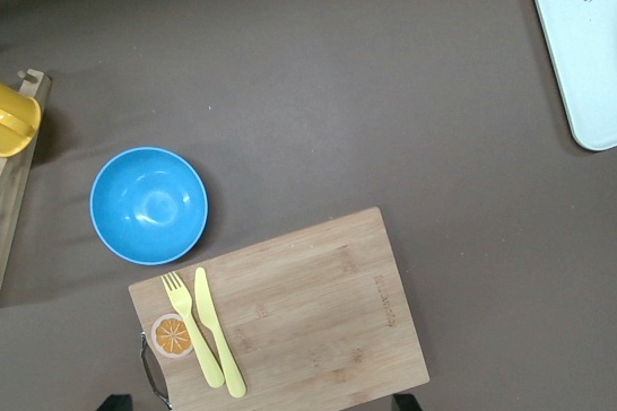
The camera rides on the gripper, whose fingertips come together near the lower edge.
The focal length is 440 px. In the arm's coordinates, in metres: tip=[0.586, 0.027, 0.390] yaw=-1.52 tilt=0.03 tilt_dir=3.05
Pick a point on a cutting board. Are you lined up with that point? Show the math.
Cutting board: pixel (311, 302)
Spot straight below the gripper: (284, 252)
Gap right in the image: about 0.033 m
Gap up in the image: about -0.063 m
Image right, in the arm's axes = (cos(yaw), sin(yaw)) = (cos(-1.52), sin(-1.52)) = (0.051, -0.999)
Image up, in the arm's axes = (-sin(yaw), cos(yaw)) = (0.999, 0.051)
Move = gap right * image right + gap up * image up = 0.033 * (0.051, -0.999) + (-0.063) * (0.999, 0.051) = (-0.061, -0.036) m
New position = tip + move = (0.586, 0.027) + (-0.061, -0.036) = (0.525, -0.009) m
Length of the move = sqrt((-0.061)^2 + (-0.036)^2) = 0.071 m
Lined up (within 0.02 m)? 0.071 >= 0.02, so no
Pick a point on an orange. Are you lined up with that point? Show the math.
Orange: pixel (170, 335)
Spot straight below the gripper: (284, 252)
Gap right in the image: about -0.145 m
Gap up in the image: about -0.101 m
Image right, in the arm's axes = (cos(yaw), sin(yaw)) = (cos(-1.52), sin(-1.52)) = (0.051, -0.999)
Image up, in the arm's axes = (-sin(yaw), cos(yaw)) = (0.999, 0.051)
Move = gap right * image right + gap up * image up = -0.145 * (0.051, -0.999) + (-0.101) * (0.999, 0.051) = (-0.108, 0.140) m
New position = tip + move = (0.586, 0.027) + (-0.108, 0.140) = (0.478, 0.167) m
Length of the move = sqrt((-0.108)^2 + 0.140^2) = 0.177 m
Lined up (within 0.02 m)? 0.177 >= 0.02, so no
